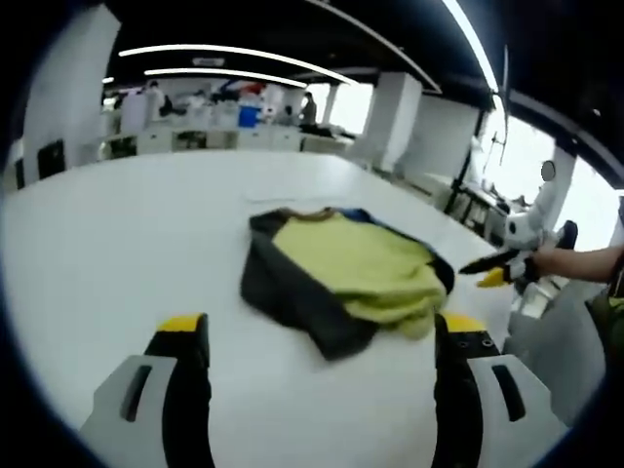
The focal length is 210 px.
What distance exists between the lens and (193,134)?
363.0cm

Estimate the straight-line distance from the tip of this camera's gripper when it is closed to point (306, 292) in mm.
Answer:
115

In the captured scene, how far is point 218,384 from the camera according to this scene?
0.134 m

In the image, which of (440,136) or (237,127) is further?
(440,136)

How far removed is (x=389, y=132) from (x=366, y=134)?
24.40 inches

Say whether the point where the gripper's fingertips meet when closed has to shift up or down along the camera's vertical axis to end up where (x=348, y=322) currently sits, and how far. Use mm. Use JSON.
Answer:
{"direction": "down", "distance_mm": 51}

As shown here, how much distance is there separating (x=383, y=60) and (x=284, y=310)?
4855 mm

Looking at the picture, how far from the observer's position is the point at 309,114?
421.9cm

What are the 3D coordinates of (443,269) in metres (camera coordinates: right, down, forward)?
(0.212, 0.071, 0.307)

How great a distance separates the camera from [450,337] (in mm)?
71

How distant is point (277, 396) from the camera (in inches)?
5.57

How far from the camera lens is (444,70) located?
2.568 m

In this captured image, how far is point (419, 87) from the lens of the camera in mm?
3533

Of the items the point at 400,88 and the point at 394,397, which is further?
the point at 400,88

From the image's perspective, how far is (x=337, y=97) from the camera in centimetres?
501.1

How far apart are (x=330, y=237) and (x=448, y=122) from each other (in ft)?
16.316

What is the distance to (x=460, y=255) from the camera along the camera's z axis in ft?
1.534

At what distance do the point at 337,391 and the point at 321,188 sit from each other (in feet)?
1.873

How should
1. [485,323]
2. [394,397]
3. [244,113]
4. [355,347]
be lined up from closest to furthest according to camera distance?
[394,397] < [355,347] < [485,323] < [244,113]

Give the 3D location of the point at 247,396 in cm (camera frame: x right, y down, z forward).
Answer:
(-6.6, 15.2, 13.3)

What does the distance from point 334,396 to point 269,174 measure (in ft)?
2.152

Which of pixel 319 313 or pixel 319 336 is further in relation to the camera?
pixel 319 313

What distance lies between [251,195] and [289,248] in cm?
22.9

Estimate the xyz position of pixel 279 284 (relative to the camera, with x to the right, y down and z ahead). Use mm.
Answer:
(-50, 68, 243)

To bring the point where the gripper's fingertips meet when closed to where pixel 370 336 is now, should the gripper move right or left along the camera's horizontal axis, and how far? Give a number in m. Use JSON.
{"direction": "right", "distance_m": 0.062}

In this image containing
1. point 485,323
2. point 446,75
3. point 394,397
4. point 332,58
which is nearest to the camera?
point 394,397

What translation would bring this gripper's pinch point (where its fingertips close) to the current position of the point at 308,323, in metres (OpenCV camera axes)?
(-0.010, 0.050, 0.080)
